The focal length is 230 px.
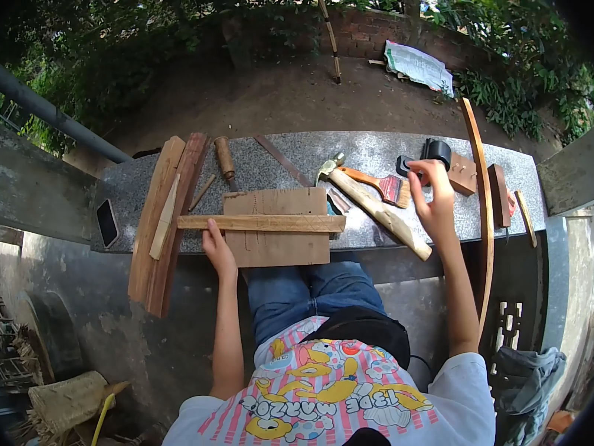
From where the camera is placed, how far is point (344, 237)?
0.493 m

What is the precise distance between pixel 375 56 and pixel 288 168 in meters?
2.140

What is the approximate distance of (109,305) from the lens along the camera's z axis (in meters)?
1.076

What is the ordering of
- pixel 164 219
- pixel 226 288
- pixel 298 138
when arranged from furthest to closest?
pixel 298 138
pixel 164 219
pixel 226 288

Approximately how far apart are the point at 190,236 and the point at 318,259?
30.9 centimetres

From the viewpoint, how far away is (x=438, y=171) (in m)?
0.281

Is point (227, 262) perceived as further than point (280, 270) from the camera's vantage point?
No

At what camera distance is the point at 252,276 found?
593 millimetres

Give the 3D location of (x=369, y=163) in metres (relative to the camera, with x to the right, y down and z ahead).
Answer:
(0.178, -0.146, 0.526)

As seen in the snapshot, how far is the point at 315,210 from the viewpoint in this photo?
0.465 metres

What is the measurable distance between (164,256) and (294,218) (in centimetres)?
32.0

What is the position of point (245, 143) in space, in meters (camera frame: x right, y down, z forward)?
(-0.132, -0.207, 0.556)

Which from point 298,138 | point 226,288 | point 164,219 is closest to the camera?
point 226,288

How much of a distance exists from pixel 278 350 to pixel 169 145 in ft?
1.875

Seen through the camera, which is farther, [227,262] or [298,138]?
[298,138]

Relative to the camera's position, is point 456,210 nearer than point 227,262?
No

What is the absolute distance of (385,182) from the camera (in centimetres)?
49.7

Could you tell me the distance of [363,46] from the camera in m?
1.687

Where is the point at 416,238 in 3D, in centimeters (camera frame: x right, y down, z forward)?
(26.6, 3.3, 45.7)

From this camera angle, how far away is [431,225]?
0.295 meters

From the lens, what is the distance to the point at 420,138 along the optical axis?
0.533m

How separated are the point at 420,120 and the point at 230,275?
6.789 ft

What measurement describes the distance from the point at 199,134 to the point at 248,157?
15.3 cm
